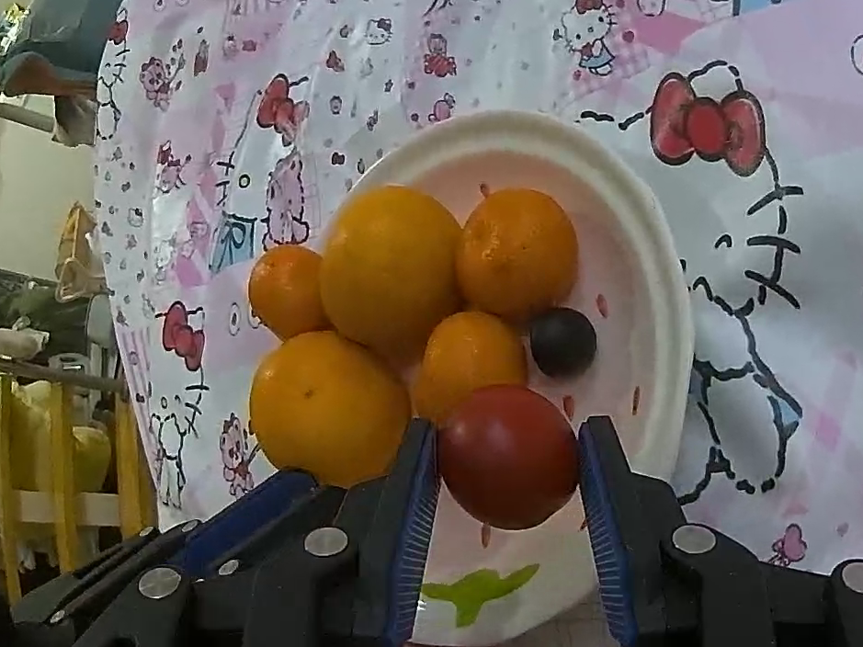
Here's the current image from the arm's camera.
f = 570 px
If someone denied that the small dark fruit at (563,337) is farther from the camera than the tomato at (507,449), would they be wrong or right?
wrong
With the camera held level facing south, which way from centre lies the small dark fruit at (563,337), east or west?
west
